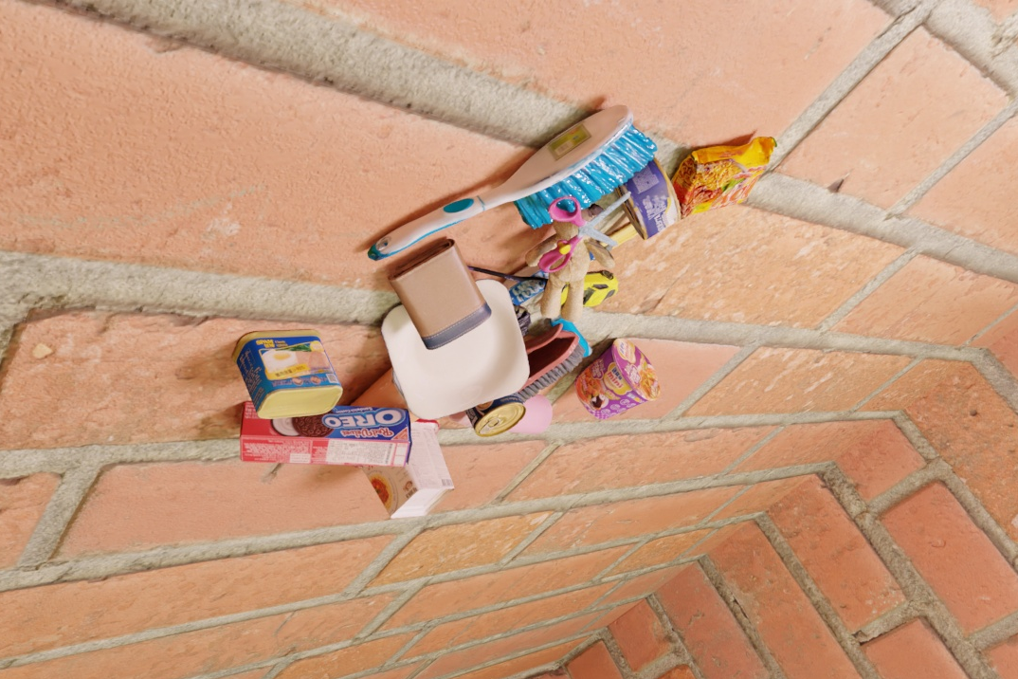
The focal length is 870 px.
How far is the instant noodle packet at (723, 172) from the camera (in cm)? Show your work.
Edge pixels: (672, 178), (774, 150)
Actual size across the line of sight ≈ 13.2 cm
Size in the image = √((774 - 672)² + (178 - 150)²) = 106 px
Depth = focal length · actual size / size in the image = 870 · 13.2 / 106 = 108.3 cm
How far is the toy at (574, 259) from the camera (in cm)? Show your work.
Edge pixels: (561, 198), (577, 321)
Actual size across the line of sight ≈ 14.8 cm
Size in the image = √((577 - 561)² + (321 - 198)²) = 124 px
Depth = focal length · actual size / size in the image = 870 · 14.8 / 124 = 103.8 cm
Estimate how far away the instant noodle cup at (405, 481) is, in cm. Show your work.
Edge pixels: (372, 486), (437, 425)
Actual size across the line of sight ≈ 12.9 cm
Size in the image = √((437 - 372)² + (486 - 425)²) = 89 px
Depth = focal length · actual size / size in the image = 870 · 12.9 / 89 = 126.1 cm
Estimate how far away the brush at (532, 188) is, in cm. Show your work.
Edge pixels: (372, 259), (629, 108)
Actual size across the line of sight ≈ 31.7 cm
Size in the image = √((629 - 372)² + (259 - 108)²) = 298 px
Depth = focal length · actual size / size in the image = 870 · 31.7 / 298 = 92.5 cm
